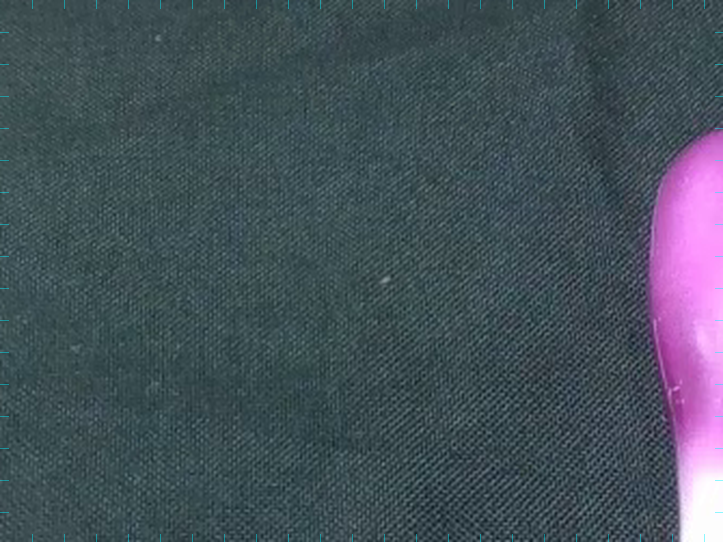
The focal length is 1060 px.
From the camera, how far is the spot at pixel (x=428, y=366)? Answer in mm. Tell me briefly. I'd estimate 352 millimetres.
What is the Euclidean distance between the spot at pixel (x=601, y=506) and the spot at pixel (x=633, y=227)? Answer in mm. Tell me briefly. 99 millimetres
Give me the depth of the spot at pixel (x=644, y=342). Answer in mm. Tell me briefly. The spot at pixel (x=644, y=342) sits about 348 millimetres away.
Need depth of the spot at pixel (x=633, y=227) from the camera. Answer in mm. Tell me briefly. It's roughly 369 millimetres from the lens.
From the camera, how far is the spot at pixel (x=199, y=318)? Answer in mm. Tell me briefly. 369 millimetres.
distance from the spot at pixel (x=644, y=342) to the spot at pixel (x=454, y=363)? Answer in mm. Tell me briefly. That's roughly 62 millimetres.
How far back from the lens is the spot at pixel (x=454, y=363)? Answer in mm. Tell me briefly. The spot at pixel (x=454, y=363) sits about 351 millimetres away.
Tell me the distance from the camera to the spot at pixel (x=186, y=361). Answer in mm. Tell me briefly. Close to 362 millimetres.
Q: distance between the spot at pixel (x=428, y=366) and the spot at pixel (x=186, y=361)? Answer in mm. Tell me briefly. Around 82 millimetres.
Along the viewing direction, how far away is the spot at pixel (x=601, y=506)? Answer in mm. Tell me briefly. Close to 326 millimetres.
